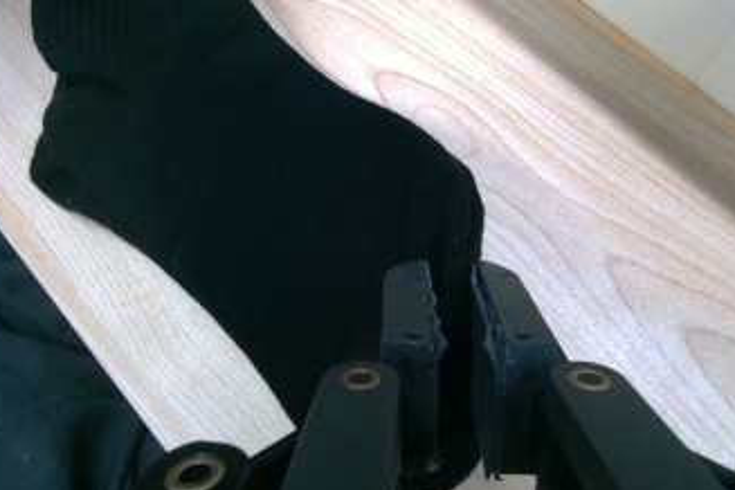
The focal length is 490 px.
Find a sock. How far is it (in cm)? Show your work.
Location: (275, 187)
Opposite edges: (161, 265), (329, 83)
Apparent size = √((329 - 161)² + (265 - 83)²) = 248 px
Real size ≈ 8.0 cm
Distance from the camera = focal length × real size / apparent size = 490 × 8.0 / 248 = 15.8 cm
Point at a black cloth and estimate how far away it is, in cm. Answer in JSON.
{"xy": [43, 446], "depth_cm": 21.2}
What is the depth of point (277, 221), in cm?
14.6
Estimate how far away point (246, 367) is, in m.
0.150
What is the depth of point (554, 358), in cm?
7.8
